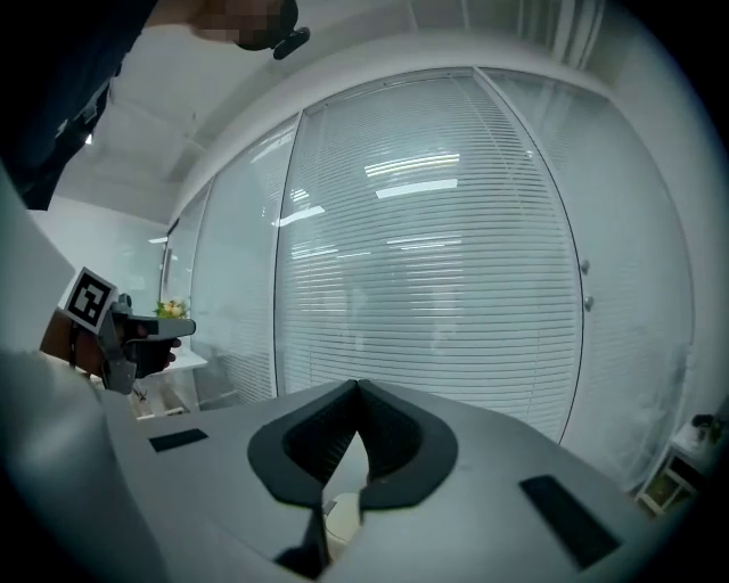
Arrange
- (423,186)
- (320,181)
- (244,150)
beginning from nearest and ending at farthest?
(423,186) < (320,181) < (244,150)

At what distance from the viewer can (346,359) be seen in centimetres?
53.9

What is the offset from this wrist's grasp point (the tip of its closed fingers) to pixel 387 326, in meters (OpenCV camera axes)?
(0.072, 0.054, 0.393)

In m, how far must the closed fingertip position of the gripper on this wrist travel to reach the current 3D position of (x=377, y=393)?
0.027

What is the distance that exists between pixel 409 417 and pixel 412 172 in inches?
25.29

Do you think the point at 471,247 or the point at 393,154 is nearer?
the point at 471,247

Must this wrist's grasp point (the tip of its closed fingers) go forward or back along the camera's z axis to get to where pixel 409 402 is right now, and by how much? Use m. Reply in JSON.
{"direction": "back", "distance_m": 0.035}

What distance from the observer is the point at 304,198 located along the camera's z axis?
2.098 feet

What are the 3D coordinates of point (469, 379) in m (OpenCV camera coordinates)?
(0.292, 0.252, 0.409)

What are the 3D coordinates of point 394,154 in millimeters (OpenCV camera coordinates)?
(104, -494, 525)

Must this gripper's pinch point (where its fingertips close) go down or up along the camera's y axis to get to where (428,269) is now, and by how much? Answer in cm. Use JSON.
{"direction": "up", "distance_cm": 11.3}

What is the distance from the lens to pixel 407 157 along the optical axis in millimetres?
509

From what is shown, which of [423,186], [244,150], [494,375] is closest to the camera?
[494,375]

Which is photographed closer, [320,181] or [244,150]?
[320,181]

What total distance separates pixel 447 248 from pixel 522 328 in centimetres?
31.0

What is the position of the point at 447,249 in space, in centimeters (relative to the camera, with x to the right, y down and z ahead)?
(23.0, -11.5, 45.6)

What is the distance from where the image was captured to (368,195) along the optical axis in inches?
21.51

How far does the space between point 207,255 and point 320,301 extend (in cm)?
99.0

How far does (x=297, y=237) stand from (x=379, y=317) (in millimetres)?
441

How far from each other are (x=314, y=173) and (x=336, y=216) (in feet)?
0.875

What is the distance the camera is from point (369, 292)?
0.525 meters

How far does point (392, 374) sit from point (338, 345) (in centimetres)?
19.5

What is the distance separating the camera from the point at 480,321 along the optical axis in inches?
16.30

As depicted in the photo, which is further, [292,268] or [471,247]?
[292,268]

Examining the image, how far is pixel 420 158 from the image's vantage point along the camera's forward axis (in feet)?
1.618

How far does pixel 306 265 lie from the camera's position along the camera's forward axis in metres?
0.610

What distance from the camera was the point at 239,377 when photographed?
72.3 cm
